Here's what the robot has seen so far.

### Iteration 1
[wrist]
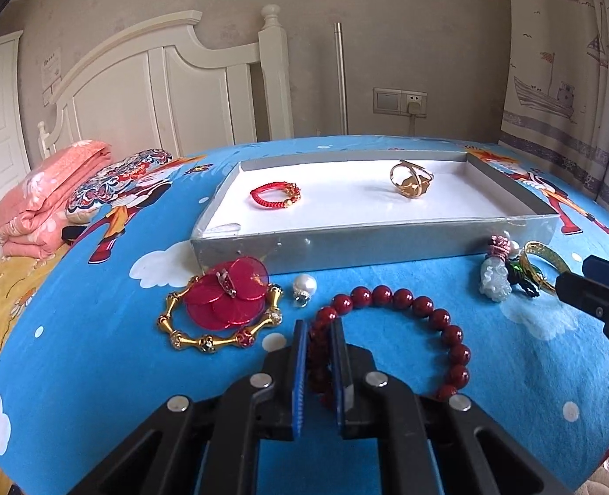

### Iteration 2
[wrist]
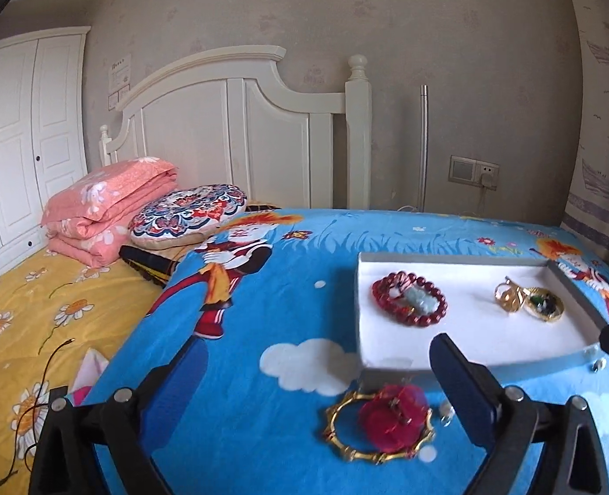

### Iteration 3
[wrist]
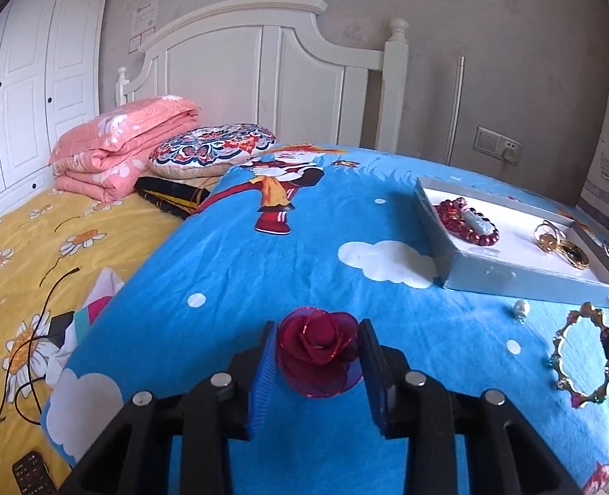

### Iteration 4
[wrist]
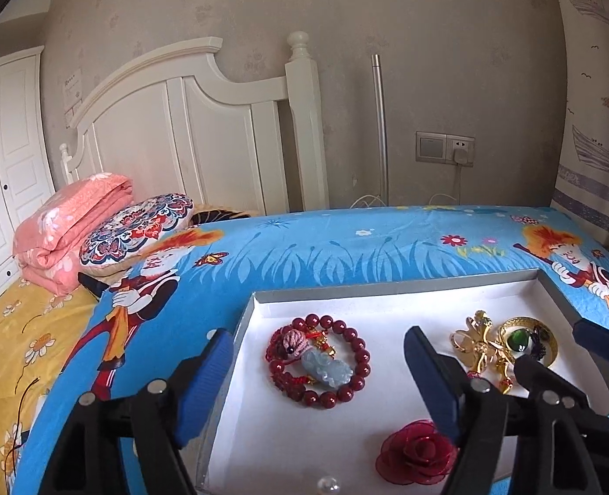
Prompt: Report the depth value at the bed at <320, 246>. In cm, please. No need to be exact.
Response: 35 cm

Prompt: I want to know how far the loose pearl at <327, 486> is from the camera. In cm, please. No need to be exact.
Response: 11 cm

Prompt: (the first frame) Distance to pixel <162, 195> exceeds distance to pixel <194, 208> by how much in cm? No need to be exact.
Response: 5 cm

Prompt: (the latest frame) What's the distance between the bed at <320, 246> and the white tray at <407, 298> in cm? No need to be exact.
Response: 16 cm

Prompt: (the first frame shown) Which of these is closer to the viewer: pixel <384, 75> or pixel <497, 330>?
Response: pixel <497, 330>

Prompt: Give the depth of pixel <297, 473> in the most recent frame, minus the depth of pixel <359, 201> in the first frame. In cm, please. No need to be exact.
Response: -13 cm

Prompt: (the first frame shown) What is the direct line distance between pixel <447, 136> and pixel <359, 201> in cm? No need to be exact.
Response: 75 cm

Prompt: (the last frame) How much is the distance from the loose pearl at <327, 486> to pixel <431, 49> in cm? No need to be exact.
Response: 86 cm

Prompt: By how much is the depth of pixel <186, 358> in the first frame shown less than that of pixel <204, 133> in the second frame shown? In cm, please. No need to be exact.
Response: 85 cm

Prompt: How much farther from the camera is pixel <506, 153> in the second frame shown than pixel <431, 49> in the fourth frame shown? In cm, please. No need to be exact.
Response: 13 cm

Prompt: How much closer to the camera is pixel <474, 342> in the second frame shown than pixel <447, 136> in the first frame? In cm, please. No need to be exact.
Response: 56 cm

